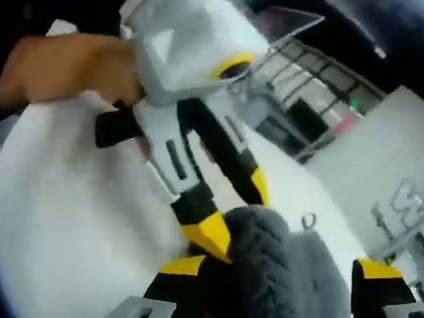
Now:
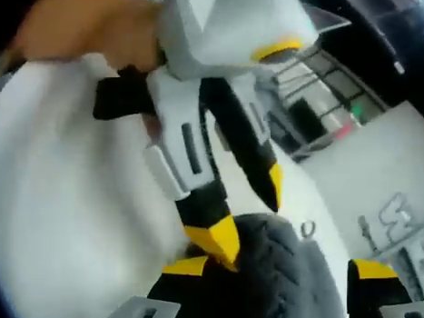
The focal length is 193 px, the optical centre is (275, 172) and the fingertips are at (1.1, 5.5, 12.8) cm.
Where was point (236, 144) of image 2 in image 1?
[219, 156]
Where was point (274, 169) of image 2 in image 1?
[256, 174]
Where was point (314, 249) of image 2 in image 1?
[315, 240]
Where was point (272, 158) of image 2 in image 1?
[253, 164]
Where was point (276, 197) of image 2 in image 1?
[261, 200]
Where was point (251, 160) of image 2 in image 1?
[232, 168]
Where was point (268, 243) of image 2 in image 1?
[255, 231]
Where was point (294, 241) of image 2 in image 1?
[283, 229]
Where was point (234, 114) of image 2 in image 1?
[212, 129]
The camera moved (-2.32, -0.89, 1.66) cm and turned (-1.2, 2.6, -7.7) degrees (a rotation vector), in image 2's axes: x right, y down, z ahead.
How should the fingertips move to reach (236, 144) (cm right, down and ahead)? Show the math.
In image 1: (219, 156)
Lens distortion: small
Corrected for the turn = (219, 156) rotated by (1.2, -2.6, 7.7) degrees = (212, 144)
Disparity in x = 212 - 236 = -24 px
Pixels from centre = 212 - 275 = -63 px
Depth = (focal length * move right - pixels from centre * move ahead) / disparity = (193 * (-2.32) - (-63) * 1.66) / (-24) = (-447.76 - (-104.58)) / (-24) = -343.18 / (-24) = 14.3 cm
Right of the camera = (x - centre x) * depth / focal length = (236 - 275) * 14.3 / 193 = -2.9 cm
Down from the camera = (y - centre y) * depth / focal length = (144 - 172) * 14.3 / 193 = -2.1 cm
Offset = (right, down, depth) - fingertips = (-2.9, -2.1, 14.3) - (1.1, 5.5, 12.8) = (-4.0, -7.6, 1.5) cm
If I closed now, would that point be between the fingertips? no
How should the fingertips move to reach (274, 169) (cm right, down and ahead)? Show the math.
In image 1: (256, 174)
Lens distortion: small
Corrected for the turn = (256, 174) rotated by (1.2, -2.6, 7.7) degrees = (247, 167)
Disparity in x = 247 - 274 = -27 px
Pixels from centre = 247 - 275 = -28 px
Depth = (focal length * move right - pixels from centre * move ahead) / disparity = (193 * (-2.32) - (-28) * 1.66) / (-27) = (-447.76 - (-46.48)) / (-27) = -401.28 / (-27) = 14.9 cm
Right of the camera = (x - centre x) * depth / focal length = (274 - 275) * 14.9 / 193 = -0.1 cm
Down from the camera = (y - centre y) * depth / focal length = (169 - 172) * 14.9 / 193 = -0.2 cm
Offset = (right, down, depth) - fingertips = (-0.1, -0.2, 14.9) - (1.1, 5.5, 12.8) = (-1.2, -5.7, 2.1) cm
If I closed now, would that point be between the fingertips? no
